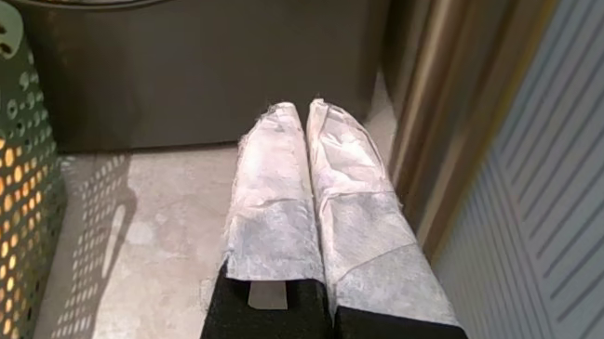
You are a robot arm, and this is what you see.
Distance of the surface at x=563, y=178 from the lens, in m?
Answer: ~0.292 m.
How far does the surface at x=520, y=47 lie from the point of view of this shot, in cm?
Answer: ~32.7 cm.
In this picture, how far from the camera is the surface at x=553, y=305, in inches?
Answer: ~11.9 in.
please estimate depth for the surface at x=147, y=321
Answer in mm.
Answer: ~746 mm.
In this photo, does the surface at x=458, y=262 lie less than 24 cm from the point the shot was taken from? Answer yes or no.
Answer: No.
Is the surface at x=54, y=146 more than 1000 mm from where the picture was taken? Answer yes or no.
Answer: No.
